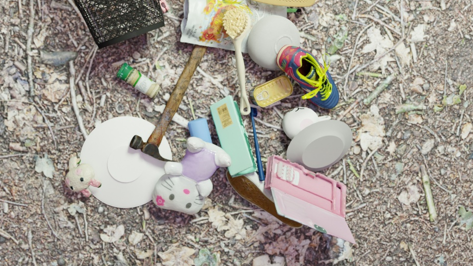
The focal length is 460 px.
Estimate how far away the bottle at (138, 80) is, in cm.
112.2
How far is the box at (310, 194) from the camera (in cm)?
110.4
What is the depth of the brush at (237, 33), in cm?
110.4
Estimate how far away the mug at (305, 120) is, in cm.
114.7
